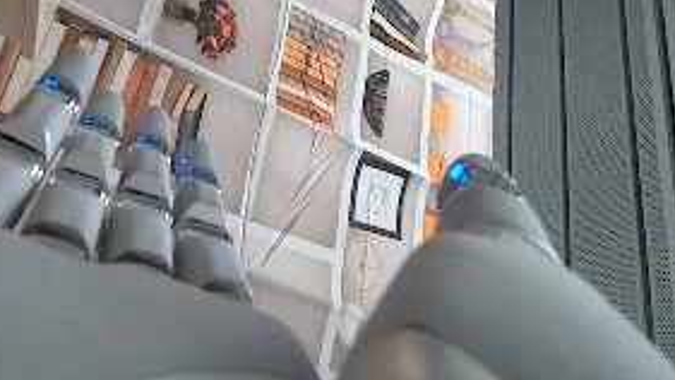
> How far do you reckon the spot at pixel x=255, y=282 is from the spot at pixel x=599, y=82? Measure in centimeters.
Estimated: 146.2 centimeters.
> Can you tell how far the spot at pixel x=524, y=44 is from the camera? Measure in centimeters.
Roughly 208.3 centimeters.
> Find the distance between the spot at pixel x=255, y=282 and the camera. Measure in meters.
Estimated at 0.694 meters.
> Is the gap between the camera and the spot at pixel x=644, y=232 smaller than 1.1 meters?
no
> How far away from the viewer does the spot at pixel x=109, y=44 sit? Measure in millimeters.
It's 621 millimeters away.
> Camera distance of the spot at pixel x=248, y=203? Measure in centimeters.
The camera is 71.1 centimeters from the spot at pixel x=248, y=203.
